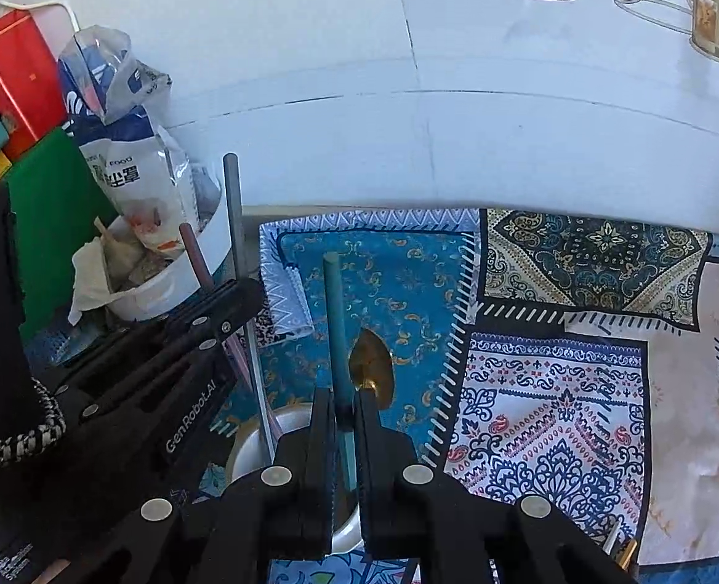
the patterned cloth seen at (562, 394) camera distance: 0.269 metres
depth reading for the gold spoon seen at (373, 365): 0.166 metres
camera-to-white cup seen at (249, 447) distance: 0.205 metres
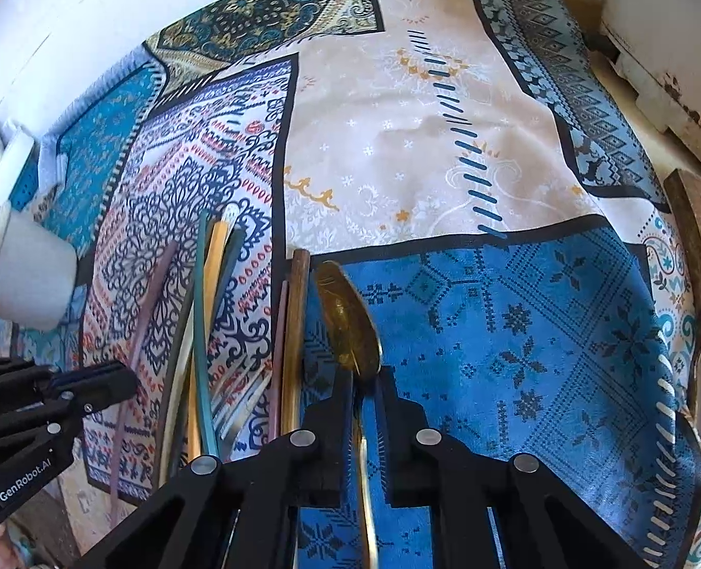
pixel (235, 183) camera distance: 0.170 metres
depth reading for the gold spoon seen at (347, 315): 0.121 metres
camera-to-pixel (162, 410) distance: 0.137 metres
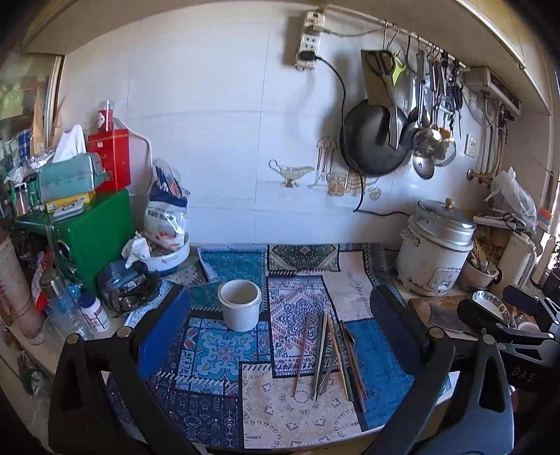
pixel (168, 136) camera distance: 0.533 metres
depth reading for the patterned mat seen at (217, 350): 0.382 metres
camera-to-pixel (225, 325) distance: 0.450 metres
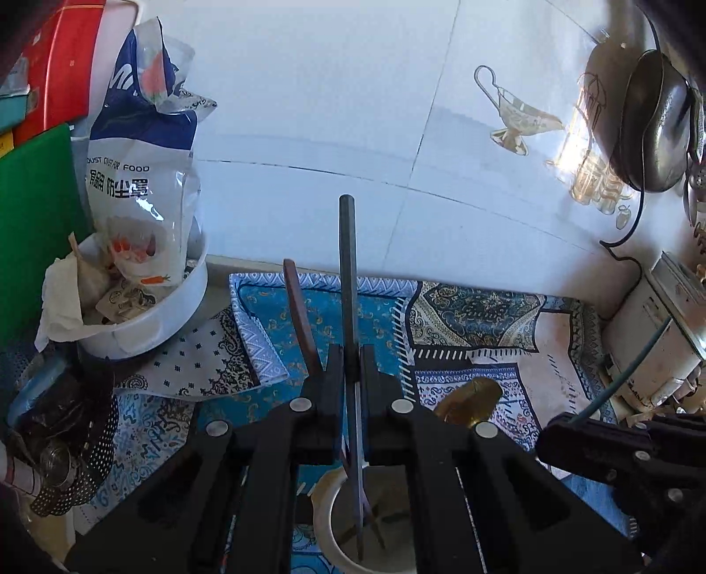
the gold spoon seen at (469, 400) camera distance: 0.125 metres
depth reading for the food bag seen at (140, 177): 0.138 metres
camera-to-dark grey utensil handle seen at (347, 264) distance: 0.133 metres
